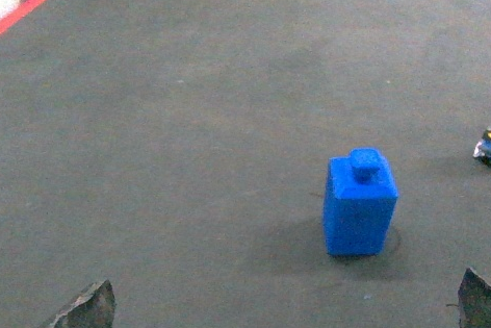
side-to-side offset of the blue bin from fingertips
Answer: 7.6 centimeters right
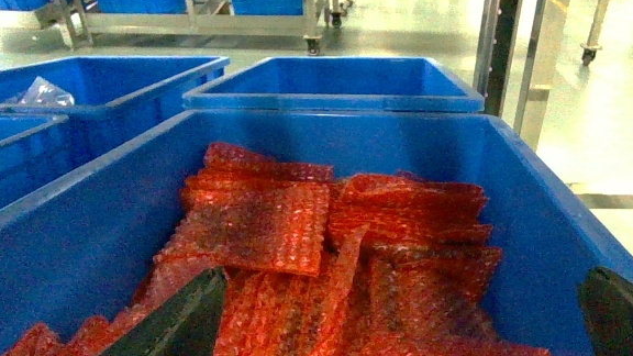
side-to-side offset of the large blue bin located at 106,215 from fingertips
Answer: 20.3 centimeters left
